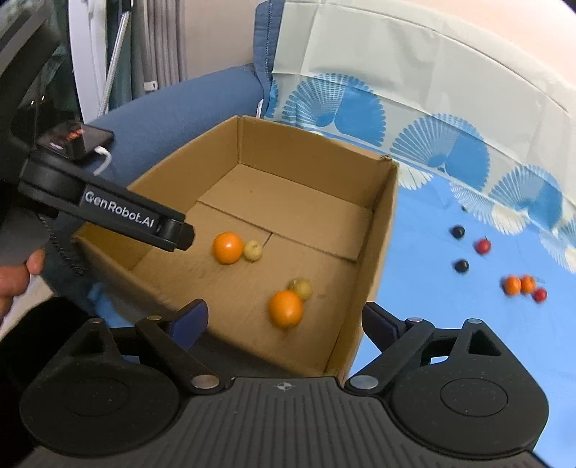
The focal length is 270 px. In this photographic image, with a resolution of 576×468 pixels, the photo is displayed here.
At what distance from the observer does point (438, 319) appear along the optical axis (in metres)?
0.328

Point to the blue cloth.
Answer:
(450, 324)

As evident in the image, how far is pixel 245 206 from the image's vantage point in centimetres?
41.1

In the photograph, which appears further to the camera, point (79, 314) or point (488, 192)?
point (488, 192)

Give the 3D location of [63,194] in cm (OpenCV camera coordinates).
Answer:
(-9.1, -1.9, 8.2)

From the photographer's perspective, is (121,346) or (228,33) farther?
(228,33)

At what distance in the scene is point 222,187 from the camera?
0.433 metres

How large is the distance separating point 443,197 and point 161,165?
55.0 centimetres

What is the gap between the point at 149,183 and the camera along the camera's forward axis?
0.965 ft

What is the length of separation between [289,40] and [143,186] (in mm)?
534

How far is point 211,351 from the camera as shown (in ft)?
0.652

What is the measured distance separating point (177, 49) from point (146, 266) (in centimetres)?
91.8

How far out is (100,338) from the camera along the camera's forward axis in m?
0.071

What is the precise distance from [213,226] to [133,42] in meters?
0.686

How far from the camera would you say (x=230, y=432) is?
4.1cm

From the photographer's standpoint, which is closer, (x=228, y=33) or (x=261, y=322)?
(x=261, y=322)

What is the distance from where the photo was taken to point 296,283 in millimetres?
301

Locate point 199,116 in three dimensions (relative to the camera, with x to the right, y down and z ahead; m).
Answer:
(-0.157, -0.227, 0.436)
